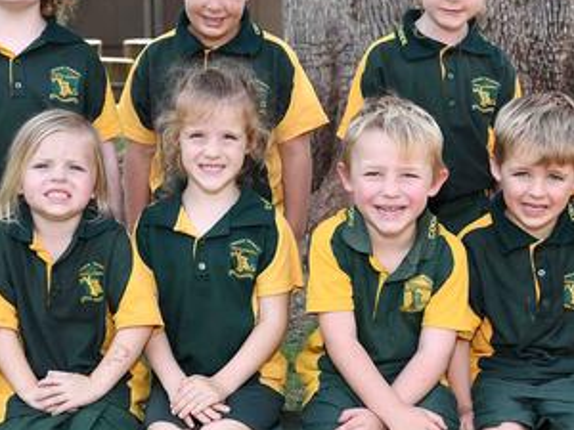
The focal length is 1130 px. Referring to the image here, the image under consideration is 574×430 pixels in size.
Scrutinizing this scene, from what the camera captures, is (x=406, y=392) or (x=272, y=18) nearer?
(x=406, y=392)

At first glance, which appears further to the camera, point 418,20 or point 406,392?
point 418,20

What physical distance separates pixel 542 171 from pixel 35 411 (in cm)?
140

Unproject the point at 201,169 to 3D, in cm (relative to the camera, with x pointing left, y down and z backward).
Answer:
(22, -12, -296)

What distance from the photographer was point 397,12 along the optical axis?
4849 mm

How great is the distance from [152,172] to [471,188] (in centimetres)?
98

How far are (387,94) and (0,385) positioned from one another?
1.35 meters

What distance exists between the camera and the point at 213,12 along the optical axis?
3.31 meters

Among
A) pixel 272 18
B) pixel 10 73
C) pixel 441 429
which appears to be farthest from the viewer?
pixel 272 18

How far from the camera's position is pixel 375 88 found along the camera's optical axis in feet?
11.1

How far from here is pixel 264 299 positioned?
291cm

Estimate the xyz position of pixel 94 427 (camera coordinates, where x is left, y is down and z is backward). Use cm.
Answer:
(46, 51, -273)

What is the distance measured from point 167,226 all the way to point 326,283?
0.44m

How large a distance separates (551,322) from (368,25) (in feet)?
7.50

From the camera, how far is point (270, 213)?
2977 mm

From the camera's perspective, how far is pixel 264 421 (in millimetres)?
2793

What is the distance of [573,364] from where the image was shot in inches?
114

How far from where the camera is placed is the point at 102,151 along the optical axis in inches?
122

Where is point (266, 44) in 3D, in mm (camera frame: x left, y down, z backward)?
(60, -514, -3435)

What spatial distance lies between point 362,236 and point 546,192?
48 centimetres

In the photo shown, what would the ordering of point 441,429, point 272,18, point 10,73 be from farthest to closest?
point 272,18 → point 10,73 → point 441,429

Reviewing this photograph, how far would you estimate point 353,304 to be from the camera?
2.87 m

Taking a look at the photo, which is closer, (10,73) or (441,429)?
(441,429)
